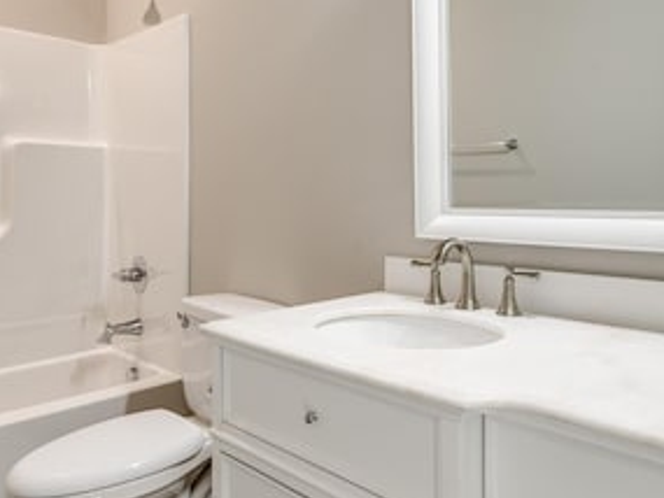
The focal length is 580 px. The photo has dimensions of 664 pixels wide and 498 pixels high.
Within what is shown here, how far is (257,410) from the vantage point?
3.65 ft

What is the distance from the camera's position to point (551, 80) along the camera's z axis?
1179mm

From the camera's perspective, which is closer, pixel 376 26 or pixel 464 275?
pixel 464 275

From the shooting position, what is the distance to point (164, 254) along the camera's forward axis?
8.13 feet

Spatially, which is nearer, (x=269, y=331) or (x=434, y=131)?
(x=269, y=331)

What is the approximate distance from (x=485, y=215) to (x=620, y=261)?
12.8 inches

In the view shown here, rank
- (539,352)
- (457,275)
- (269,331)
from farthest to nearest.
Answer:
(457,275), (269,331), (539,352)

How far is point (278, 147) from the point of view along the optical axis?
189 cm

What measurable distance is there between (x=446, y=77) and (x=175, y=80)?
1.34 m

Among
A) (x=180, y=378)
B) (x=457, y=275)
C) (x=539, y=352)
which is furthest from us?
(x=180, y=378)

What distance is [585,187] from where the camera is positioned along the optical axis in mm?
1124

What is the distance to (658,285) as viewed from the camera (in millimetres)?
985

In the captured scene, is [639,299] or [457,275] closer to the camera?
[639,299]

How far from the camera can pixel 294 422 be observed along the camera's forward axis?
40.4 inches

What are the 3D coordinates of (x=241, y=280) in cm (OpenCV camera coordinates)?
(-29, 10, 208)

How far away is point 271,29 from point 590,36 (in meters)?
1.09

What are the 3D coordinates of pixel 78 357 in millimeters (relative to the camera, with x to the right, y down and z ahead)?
(-1051, 448, 2679)

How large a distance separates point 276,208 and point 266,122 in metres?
0.29

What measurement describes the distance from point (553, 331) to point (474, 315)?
7.9 inches

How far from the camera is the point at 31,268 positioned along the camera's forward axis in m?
2.61

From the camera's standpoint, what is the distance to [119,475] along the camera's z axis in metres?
1.54

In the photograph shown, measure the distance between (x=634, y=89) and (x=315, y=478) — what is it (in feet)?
3.00

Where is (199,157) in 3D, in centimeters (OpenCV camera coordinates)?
(-48, -36, 227)
